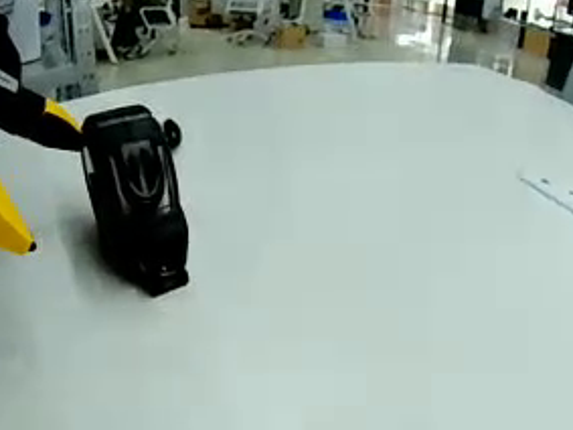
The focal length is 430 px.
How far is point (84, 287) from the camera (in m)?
0.231
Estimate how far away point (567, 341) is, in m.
0.196
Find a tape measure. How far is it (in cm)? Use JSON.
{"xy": [138, 197], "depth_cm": 21.4}
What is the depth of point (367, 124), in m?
0.456
